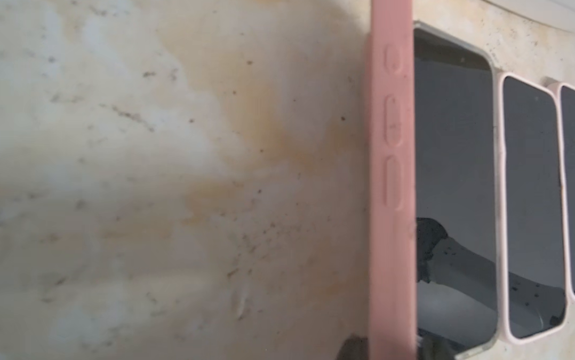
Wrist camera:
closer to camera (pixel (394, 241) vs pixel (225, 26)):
pixel (394, 241)
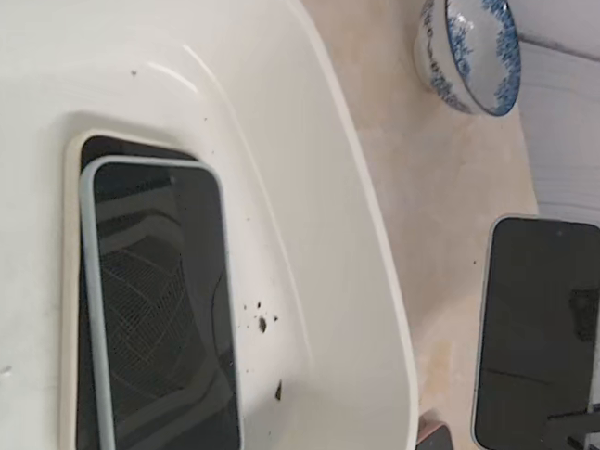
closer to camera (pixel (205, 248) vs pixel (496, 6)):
pixel (205, 248)
